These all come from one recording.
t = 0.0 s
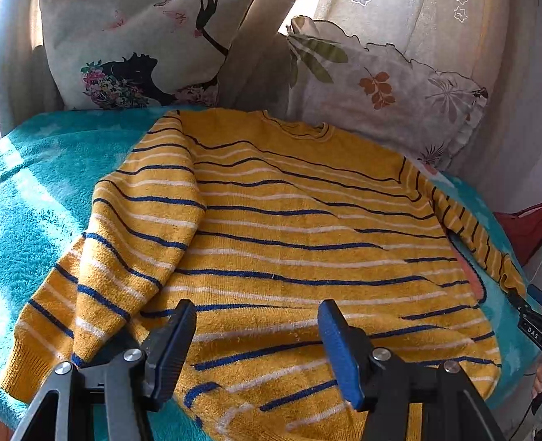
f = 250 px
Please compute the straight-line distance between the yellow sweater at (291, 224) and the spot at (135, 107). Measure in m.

0.372

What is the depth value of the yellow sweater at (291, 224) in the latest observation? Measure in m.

0.259

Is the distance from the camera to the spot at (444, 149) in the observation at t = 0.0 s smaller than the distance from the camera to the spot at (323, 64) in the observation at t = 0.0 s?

no

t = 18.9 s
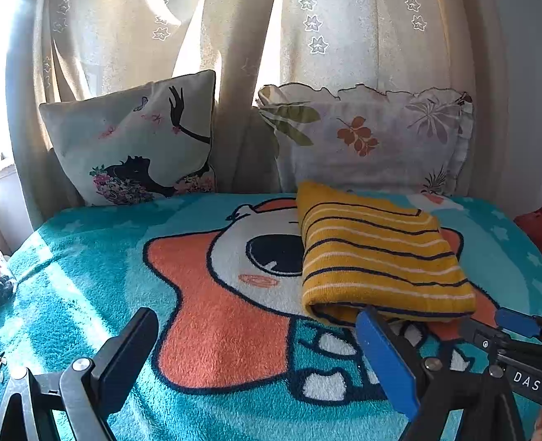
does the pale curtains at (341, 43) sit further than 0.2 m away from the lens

yes

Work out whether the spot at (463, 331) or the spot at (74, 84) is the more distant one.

spot at (74, 84)

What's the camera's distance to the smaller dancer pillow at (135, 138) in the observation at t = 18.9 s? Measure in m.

0.381

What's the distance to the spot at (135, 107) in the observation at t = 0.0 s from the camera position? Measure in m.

0.391

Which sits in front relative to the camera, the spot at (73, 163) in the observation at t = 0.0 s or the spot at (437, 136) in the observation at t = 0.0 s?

spot at (73, 163) in the observation at t = 0.0 s

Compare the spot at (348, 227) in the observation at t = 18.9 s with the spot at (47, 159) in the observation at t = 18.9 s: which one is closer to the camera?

spot at (348, 227) in the observation at t = 18.9 s

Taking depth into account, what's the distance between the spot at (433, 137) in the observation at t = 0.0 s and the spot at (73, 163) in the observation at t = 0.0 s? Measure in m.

0.687

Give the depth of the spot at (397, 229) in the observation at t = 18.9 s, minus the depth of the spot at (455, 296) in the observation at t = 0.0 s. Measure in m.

0.078

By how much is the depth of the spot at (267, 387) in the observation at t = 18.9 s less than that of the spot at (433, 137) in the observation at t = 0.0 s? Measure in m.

0.287

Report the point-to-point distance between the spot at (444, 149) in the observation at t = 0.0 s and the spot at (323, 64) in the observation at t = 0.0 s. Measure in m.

0.381

